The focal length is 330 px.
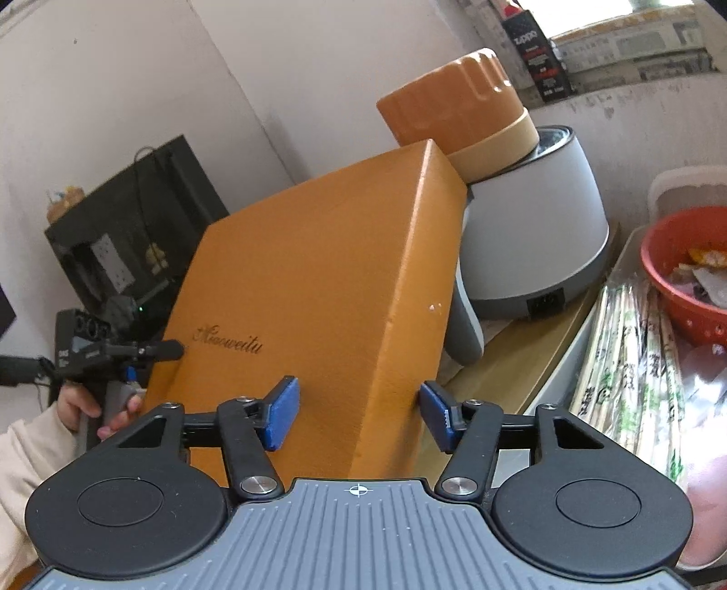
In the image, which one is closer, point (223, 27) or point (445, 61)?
point (445, 61)

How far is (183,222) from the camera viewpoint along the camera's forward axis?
0.59 meters

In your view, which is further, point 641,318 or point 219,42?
point 219,42

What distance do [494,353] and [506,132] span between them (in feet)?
0.52

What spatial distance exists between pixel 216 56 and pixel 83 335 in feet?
2.85

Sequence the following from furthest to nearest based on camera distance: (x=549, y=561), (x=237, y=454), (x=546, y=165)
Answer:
(x=546, y=165) > (x=237, y=454) > (x=549, y=561)

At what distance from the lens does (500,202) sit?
0.20 metres

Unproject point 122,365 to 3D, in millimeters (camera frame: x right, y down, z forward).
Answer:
(-231, 60, 271)

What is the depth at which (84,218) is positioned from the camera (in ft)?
1.59

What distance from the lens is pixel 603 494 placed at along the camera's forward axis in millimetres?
46

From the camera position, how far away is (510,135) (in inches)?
7.32

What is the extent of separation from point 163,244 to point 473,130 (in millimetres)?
594

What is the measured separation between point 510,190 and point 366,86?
0.42m

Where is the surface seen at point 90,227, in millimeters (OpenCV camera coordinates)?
(-520, -149, 494)

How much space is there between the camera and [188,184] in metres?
0.58

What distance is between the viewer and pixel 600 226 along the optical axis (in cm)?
20.8

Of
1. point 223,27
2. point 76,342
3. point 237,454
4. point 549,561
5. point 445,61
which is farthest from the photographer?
point 223,27

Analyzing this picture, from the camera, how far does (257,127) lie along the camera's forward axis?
0.81 meters

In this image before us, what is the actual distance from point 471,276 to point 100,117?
94.9 centimetres

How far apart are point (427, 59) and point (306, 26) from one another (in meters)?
0.26

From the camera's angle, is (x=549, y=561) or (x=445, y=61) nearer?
(x=549, y=561)

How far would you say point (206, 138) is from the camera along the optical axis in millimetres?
745

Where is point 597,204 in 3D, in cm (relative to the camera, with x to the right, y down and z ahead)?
(18.1, -7.6, 20.6)
